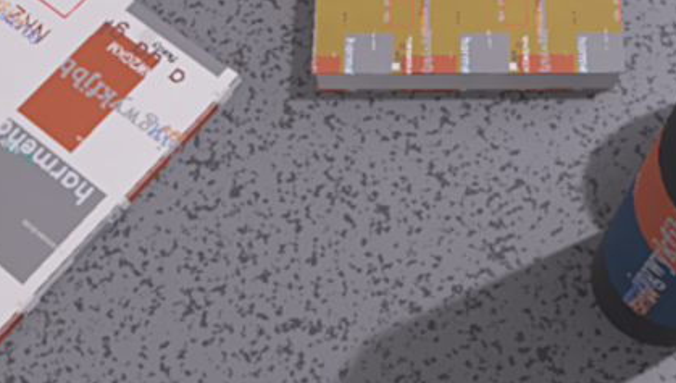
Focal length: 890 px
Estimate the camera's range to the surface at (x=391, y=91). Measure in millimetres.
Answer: The camera is 529 millimetres from the surface at (x=391, y=91).
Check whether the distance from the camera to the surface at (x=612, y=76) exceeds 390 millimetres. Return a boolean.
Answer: True
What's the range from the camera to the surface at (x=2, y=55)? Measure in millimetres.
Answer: I'd say 552 millimetres.
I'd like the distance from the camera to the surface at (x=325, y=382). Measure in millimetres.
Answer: 467 millimetres, roughly.
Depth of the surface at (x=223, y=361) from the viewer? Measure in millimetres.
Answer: Roughly 476 millimetres.
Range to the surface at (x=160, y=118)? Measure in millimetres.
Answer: Roughly 526 millimetres.
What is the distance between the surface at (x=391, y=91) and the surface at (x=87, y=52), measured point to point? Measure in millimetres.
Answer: Close to 183 millimetres.
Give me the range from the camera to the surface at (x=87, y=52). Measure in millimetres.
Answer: It's 548 millimetres away.
